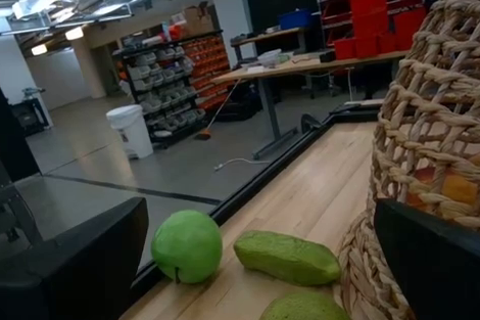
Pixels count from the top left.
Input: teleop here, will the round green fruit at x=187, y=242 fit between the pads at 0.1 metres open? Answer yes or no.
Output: Yes.
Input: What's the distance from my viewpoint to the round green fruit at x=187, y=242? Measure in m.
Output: The depth is 0.357 metres.
